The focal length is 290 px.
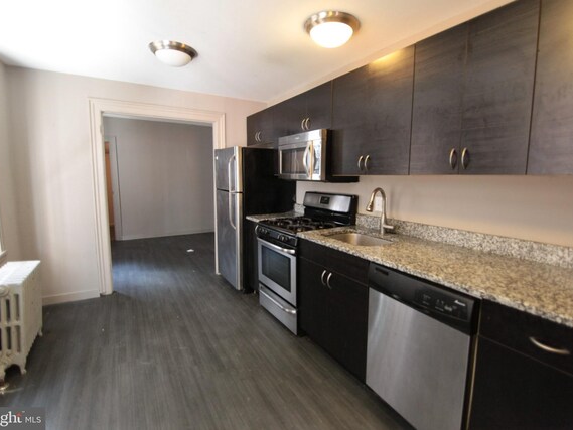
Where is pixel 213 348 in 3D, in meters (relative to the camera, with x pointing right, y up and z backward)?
(-0.58, -1.08, -2.37)

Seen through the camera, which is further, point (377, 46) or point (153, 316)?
point (153, 316)

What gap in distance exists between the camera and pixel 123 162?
20.1 ft

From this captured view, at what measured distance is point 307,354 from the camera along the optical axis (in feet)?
7.44

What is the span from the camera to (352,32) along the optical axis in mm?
1989

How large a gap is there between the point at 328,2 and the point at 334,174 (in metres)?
1.19

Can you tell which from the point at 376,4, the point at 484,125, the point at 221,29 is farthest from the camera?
the point at 221,29

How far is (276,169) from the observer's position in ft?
11.0

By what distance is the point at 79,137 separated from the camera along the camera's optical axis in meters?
3.14

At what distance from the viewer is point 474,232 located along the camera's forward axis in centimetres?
182

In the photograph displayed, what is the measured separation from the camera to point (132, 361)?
87.7 inches

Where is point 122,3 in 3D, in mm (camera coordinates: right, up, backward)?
(-983, 1271, -1799)

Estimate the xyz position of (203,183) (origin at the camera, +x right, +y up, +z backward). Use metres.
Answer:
(-1.91, 0.73, -6.91)

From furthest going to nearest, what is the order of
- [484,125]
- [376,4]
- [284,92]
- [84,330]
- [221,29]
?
1. [284,92]
2. [84,330]
3. [221,29]
4. [376,4]
5. [484,125]

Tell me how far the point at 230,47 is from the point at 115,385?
8.48 feet

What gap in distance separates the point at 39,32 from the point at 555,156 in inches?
129

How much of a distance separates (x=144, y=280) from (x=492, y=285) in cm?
385

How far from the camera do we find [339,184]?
2.93 m

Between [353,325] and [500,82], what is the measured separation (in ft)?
5.08

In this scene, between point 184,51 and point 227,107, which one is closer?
point 184,51

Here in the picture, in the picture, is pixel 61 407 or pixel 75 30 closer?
pixel 61 407

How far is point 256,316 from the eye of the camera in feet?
9.45

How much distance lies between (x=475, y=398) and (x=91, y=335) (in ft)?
9.30
